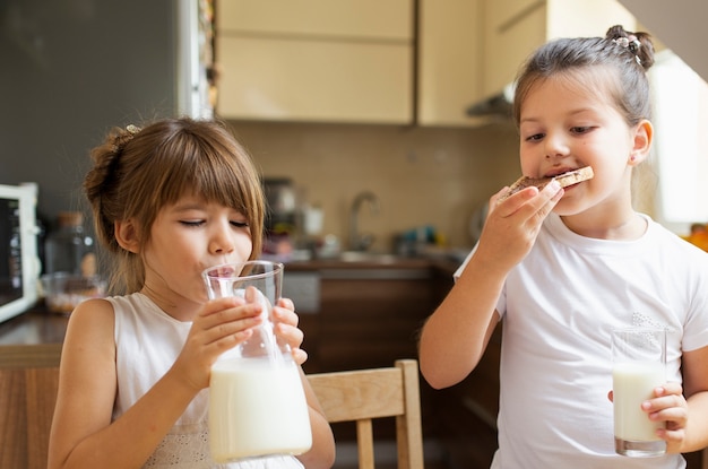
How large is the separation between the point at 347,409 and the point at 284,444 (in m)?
0.36

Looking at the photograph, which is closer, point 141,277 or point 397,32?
point 141,277

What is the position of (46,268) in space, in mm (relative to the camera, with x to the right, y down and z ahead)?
(-775, 86, 1778)

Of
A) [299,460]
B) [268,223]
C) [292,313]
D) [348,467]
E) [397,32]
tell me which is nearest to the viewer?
[292,313]

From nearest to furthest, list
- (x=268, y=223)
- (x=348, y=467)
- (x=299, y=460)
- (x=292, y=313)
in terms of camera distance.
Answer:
(x=292, y=313) < (x=299, y=460) < (x=268, y=223) < (x=348, y=467)

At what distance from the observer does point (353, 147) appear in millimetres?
3793

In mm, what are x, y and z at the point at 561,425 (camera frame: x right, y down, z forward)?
(282, 260, 958)

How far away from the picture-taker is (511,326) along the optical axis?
1.04 meters

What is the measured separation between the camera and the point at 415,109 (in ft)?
11.7

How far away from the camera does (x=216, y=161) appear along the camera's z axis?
2.97ft

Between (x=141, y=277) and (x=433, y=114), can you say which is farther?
(x=433, y=114)

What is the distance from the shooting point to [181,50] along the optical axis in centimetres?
186

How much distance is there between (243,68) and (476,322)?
2.70 m

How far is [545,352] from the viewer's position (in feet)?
3.25

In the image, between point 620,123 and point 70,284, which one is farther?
point 70,284

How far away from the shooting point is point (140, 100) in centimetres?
182

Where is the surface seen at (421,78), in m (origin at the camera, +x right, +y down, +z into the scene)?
(0.34, -0.78, 3.52)

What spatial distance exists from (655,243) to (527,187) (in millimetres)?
247

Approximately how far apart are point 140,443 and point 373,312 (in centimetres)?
248

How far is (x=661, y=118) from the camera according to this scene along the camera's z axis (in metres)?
2.21

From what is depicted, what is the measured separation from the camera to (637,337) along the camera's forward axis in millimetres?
789

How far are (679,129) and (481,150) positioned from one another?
1762mm

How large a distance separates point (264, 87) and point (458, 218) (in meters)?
1.29
